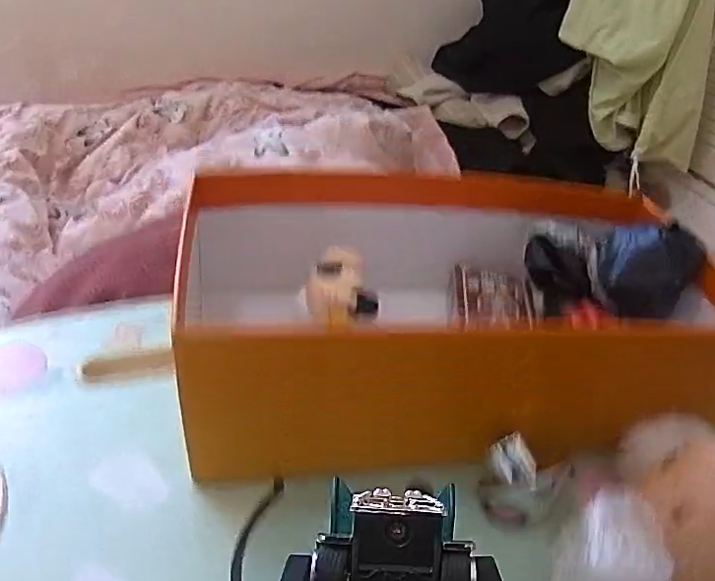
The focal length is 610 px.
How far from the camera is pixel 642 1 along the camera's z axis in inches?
37.20

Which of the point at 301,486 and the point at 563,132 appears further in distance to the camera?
the point at 563,132

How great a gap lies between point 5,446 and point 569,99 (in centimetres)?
129.8

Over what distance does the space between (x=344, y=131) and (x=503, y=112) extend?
585 mm

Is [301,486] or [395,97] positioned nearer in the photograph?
[301,486]

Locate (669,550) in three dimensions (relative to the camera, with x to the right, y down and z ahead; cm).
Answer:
(9.7, 7.6, 15.6)

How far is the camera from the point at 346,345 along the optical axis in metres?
0.179

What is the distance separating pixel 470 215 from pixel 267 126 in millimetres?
564

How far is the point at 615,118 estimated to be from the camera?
3.563 feet

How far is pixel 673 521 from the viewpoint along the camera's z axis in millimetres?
162

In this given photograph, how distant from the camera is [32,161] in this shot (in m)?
0.789

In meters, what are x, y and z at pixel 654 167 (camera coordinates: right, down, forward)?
(0.630, -0.293, 1.192)

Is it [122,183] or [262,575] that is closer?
[262,575]

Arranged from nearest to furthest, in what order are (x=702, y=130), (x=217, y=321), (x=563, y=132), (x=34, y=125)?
(x=217, y=321) → (x=34, y=125) → (x=702, y=130) → (x=563, y=132)

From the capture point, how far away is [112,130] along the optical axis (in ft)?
3.137

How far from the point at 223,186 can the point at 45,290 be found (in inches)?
6.70

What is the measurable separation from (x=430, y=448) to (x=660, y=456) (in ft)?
0.286

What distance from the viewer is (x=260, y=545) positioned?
186 millimetres

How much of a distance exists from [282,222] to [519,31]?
119.6 centimetres

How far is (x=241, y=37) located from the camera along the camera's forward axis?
1344 millimetres

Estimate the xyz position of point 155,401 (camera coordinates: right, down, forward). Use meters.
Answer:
(-0.085, 0.044, 0.242)

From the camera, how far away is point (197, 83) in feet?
4.360

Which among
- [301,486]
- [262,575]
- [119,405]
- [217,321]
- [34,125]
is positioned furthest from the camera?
[34,125]
